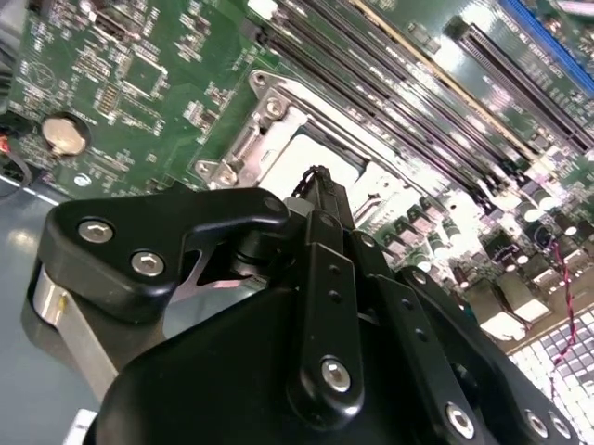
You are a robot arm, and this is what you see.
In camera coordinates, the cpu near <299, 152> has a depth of 7.2 inches.
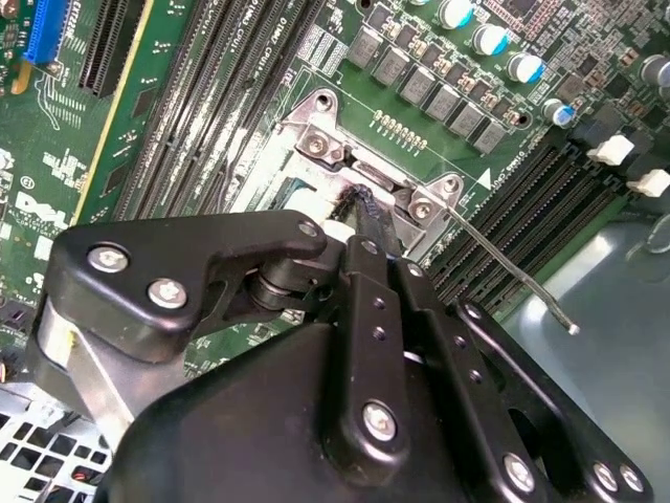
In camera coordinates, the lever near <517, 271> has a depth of 4.5 inches.
